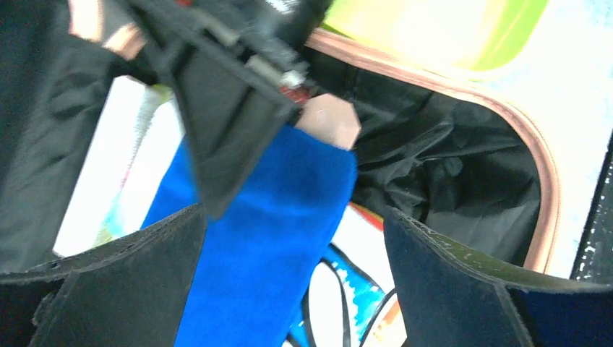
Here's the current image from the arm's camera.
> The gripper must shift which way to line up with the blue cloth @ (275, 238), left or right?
left
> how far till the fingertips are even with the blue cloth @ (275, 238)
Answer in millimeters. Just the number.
40
